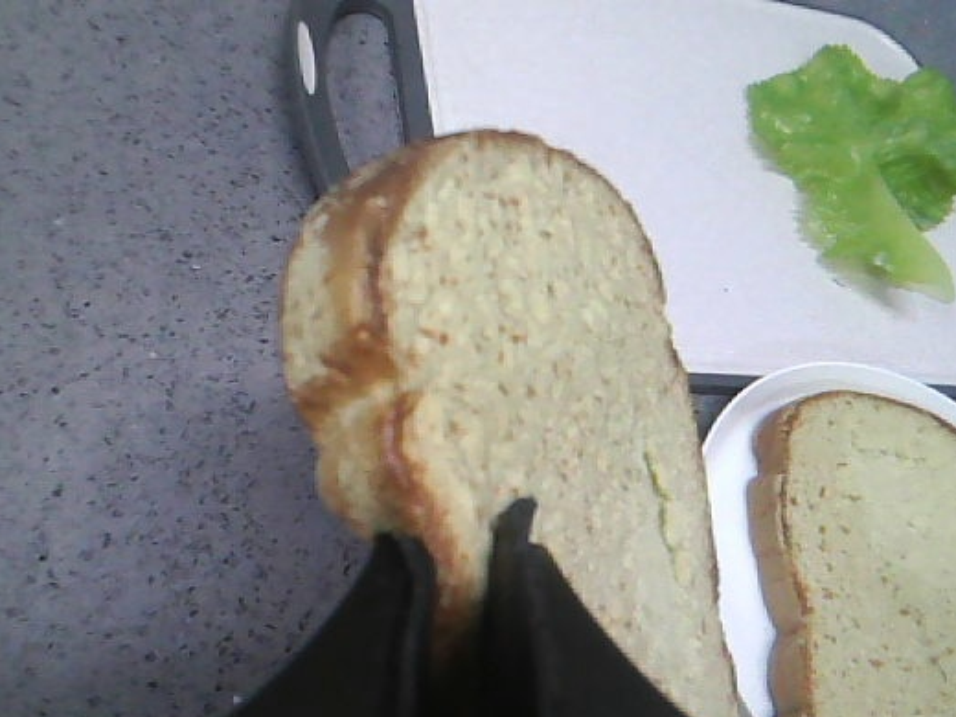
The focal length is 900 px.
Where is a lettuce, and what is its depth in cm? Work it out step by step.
Location: (879, 151)
Edge pixels: (749, 109), (954, 195)
Span in the image = √((954 - 749)² + (195 - 109)²) = 222 px
Real span ≈ 11.1 cm
Depth = focal length · real span / span in the image = 900 · 11.1 / 222 = 45.0 cm
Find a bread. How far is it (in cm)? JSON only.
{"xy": [912, 666], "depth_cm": 30.7}
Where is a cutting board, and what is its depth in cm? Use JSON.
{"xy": [635, 83], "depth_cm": 43.4}
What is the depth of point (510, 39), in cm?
41.8
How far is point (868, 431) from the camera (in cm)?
35.2
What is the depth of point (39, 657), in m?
0.24
